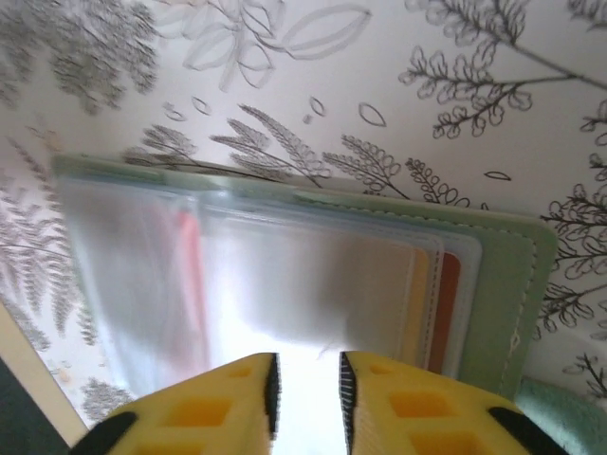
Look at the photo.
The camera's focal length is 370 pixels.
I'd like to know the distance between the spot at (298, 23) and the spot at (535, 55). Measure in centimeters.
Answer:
It's about 5cm.
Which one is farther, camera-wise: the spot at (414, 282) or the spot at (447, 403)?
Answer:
The spot at (414, 282) is more distant.
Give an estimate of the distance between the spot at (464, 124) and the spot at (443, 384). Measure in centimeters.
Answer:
My estimate is 5cm.
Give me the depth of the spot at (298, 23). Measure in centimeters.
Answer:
It's roughly 8cm from the lens.
